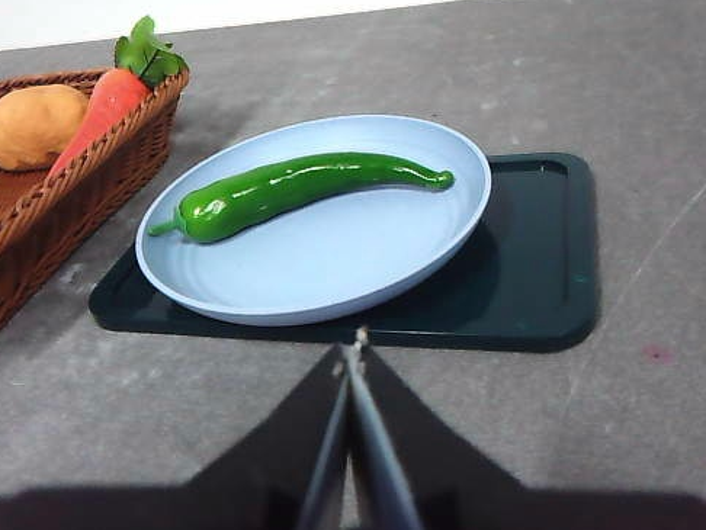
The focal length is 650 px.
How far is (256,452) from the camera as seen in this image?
88 mm

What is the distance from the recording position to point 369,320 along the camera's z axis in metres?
0.315

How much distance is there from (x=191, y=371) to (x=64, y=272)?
143 millimetres

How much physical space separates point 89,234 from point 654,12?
498 mm

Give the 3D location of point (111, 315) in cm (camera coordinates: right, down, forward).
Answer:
(-13.0, 2.7, 35.3)

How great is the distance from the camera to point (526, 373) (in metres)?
0.278

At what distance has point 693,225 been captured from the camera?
13.12 inches

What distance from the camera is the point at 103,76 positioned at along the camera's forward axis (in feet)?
1.517

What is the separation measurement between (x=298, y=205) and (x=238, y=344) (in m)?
0.110

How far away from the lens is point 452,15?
2.171 ft

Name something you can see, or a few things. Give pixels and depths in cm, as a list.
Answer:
- pepper (308, 188): 39.4 cm
- plate (353, 267): 34.8 cm

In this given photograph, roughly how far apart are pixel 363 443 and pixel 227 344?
22.9cm

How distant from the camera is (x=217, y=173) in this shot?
41.7 centimetres

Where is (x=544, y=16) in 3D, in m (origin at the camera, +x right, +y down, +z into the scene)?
(0.180, -0.234, 0.610)

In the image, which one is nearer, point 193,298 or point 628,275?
point 628,275

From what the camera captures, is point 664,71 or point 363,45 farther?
point 363,45

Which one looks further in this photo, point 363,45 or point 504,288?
point 363,45

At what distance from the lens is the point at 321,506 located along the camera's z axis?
9.4 centimetres
